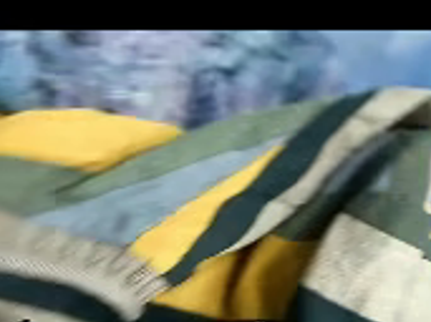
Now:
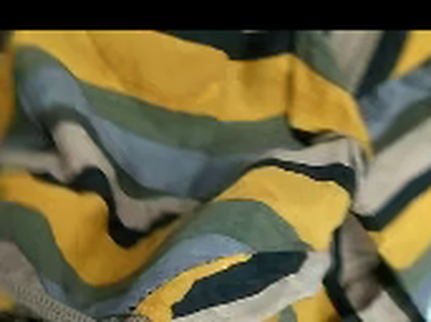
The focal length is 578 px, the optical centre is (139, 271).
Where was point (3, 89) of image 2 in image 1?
out of view
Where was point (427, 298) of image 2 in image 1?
out of view
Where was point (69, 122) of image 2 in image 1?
out of view
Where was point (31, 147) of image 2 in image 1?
out of view
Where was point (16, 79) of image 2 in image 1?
out of view
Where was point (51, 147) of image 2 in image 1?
out of view
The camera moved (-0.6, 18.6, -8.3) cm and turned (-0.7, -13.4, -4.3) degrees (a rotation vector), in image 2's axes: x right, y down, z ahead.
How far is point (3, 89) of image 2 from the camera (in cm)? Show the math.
Same point in image 1: out of view, so can't triangulate
Depth ≈ 30.7 cm
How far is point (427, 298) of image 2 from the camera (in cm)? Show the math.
Same point in image 1: out of view, so can't triangulate
Depth ≈ 35.0 cm
